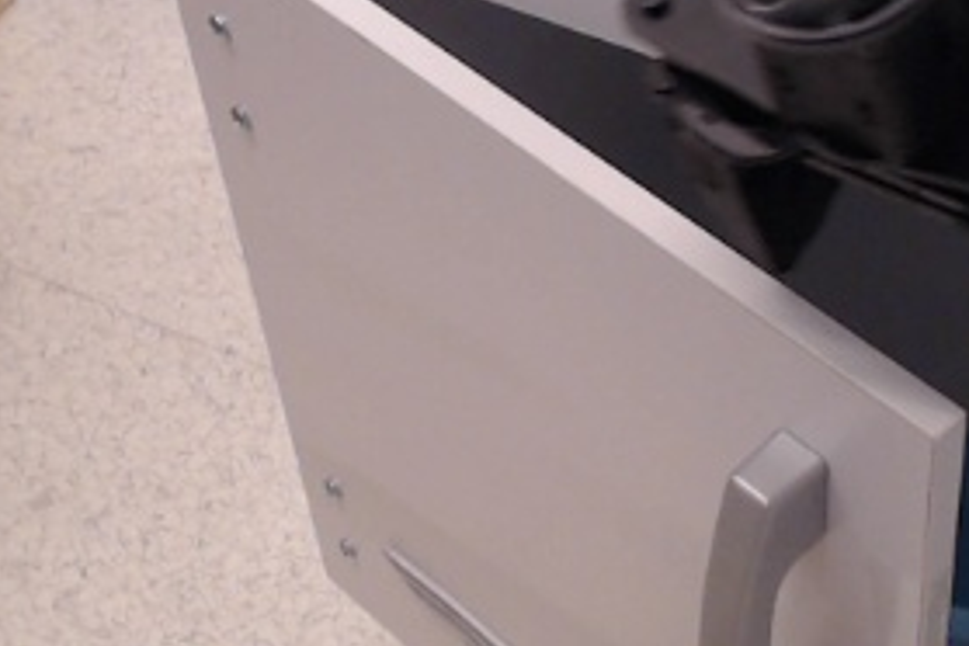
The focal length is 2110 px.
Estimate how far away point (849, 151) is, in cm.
36.4
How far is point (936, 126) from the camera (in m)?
0.36
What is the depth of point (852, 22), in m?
0.32
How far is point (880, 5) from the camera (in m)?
0.32
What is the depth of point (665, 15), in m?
0.39
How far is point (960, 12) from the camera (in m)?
0.35
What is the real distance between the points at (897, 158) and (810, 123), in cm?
1.8
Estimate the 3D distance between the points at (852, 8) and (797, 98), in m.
0.04
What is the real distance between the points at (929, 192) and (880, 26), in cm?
6.5
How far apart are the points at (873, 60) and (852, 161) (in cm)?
3.5
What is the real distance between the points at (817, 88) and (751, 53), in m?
0.03
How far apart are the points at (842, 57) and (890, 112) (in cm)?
1.4
